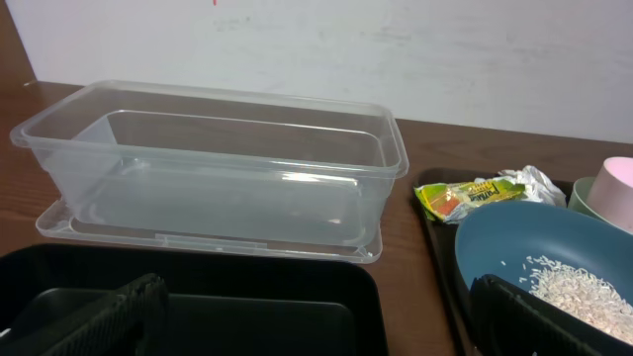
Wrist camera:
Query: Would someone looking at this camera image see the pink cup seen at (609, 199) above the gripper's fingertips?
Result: Yes
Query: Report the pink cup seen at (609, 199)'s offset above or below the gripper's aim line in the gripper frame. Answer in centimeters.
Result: Down by 8.2 centimeters
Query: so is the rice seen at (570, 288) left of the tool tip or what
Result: No
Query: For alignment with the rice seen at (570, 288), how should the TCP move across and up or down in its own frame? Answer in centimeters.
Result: Right by 23.1 centimeters and down by 14.6 centimeters
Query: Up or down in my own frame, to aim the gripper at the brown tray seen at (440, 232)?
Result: Down
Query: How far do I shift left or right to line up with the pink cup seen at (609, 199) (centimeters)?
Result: Right by 28.4 centimeters
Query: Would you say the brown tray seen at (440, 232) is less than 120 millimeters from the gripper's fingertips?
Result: No
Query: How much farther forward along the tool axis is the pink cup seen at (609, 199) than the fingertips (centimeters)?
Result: 20.0 centimeters
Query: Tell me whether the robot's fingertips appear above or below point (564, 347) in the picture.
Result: Above
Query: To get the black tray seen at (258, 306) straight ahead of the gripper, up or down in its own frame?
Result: Down
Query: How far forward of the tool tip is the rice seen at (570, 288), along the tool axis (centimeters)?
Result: 14.7 centimeters
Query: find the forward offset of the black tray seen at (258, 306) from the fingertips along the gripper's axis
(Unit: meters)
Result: 0.115 meters
